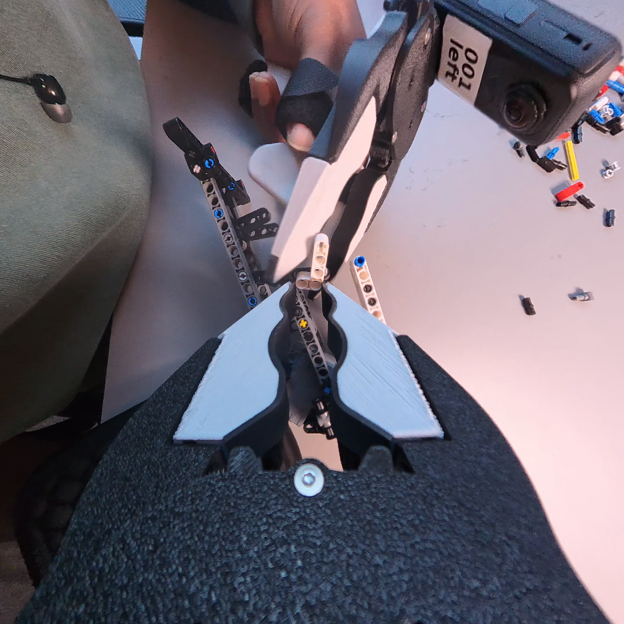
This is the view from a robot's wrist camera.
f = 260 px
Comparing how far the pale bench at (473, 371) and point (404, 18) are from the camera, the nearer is point (404, 18).
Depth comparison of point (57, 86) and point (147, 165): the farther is point (147, 165).
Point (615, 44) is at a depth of 10.7cm.
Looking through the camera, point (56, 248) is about 14.3cm away.
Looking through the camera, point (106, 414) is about 19.7cm away.
